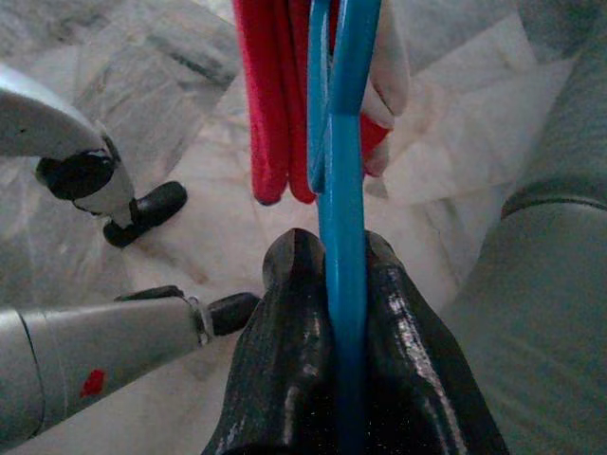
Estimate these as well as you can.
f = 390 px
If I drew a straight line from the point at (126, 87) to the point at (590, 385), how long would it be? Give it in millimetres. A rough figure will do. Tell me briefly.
roughly 936 mm
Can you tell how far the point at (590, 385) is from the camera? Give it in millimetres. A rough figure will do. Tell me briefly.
280 mm from the camera.
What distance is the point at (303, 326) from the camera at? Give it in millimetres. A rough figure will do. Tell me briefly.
Roughly 60 mm from the viewpoint.
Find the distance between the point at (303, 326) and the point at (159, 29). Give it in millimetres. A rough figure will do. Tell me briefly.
About 999 mm, straight-line.
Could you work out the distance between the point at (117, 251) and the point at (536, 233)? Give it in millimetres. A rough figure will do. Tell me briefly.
716 mm
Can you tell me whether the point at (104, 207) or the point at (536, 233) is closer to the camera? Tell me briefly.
I'd say the point at (536, 233).
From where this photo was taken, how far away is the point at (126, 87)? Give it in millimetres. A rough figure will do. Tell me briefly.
I'd estimate 847 mm.
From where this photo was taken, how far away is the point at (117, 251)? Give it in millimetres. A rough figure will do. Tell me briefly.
Maybe 761 mm.
